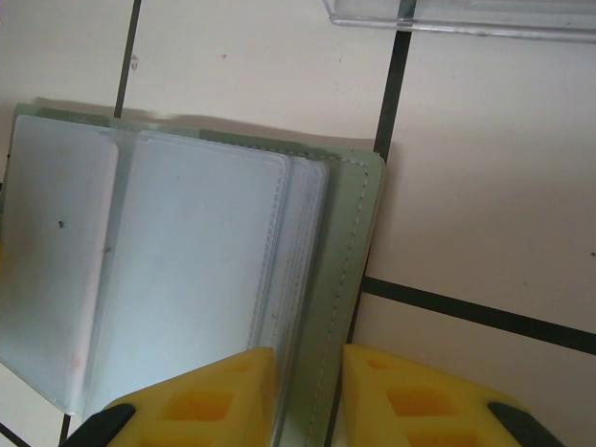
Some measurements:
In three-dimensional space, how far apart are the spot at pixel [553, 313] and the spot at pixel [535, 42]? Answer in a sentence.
The distance from the spot at pixel [553, 313] to the spot at pixel [535, 42] is 5.6 centimeters.
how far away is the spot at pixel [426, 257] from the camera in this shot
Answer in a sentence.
Seen from the camera, the spot at pixel [426, 257] lies at a depth of 8.6 centimeters.
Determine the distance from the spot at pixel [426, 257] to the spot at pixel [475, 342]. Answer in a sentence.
In the real scene, the spot at pixel [426, 257] and the spot at pixel [475, 342] are separated by 2.1 centimeters, point to point.
